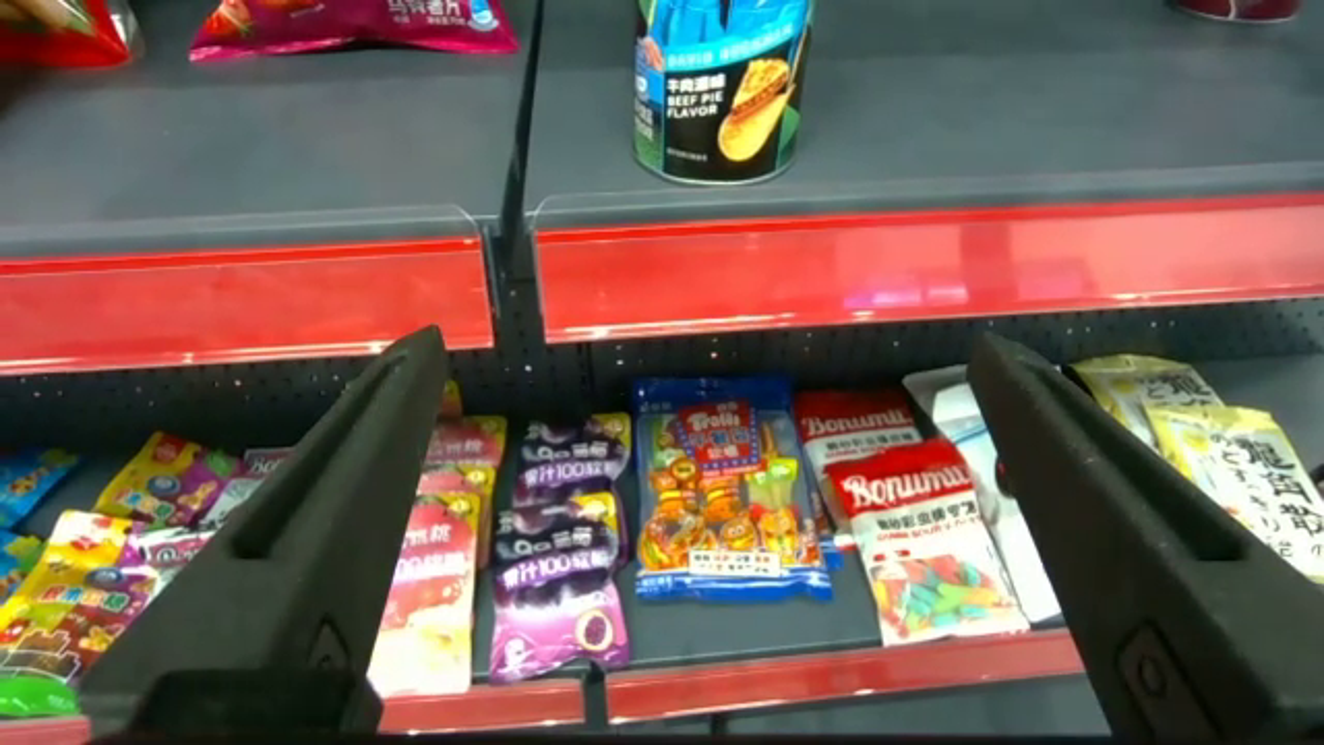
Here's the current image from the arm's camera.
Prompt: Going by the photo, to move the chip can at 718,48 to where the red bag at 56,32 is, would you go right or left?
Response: left

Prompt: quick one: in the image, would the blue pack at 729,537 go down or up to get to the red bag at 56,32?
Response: up

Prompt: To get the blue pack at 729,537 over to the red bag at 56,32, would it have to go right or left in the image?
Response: left

